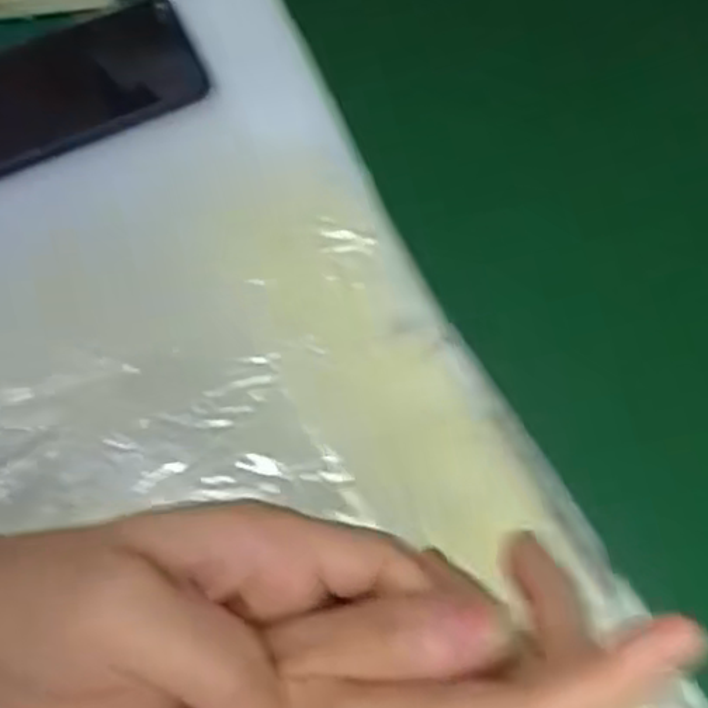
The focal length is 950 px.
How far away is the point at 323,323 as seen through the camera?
0.480 meters

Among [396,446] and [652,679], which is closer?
[652,679]

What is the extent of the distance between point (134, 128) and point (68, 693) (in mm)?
350

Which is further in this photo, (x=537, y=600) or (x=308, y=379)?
(x=308, y=379)

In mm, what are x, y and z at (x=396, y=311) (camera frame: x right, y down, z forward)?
(21, -22, 479)

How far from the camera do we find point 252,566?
10.13 inches

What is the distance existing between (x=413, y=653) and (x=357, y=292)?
0.263 m

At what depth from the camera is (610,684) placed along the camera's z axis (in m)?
0.221

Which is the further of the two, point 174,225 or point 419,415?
point 174,225

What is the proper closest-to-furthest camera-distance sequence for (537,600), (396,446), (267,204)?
(537,600) → (396,446) → (267,204)

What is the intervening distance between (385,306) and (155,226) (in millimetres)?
136

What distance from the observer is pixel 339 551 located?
26.2 cm

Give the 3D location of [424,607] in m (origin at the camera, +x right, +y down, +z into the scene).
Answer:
(0.018, 0.065, 0.250)

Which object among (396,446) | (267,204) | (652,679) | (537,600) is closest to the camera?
(652,679)

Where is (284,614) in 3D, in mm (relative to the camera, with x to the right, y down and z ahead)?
(-19, 72, 269)

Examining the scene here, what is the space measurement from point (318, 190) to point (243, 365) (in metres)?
0.105

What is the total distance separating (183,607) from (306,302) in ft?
0.875

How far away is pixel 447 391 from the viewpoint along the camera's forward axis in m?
0.465

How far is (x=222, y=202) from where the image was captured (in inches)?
20.08

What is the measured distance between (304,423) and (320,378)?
0.023 m

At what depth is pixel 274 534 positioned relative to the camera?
0.261m

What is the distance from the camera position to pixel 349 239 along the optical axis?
0.493 m

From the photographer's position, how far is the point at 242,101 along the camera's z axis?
523 mm
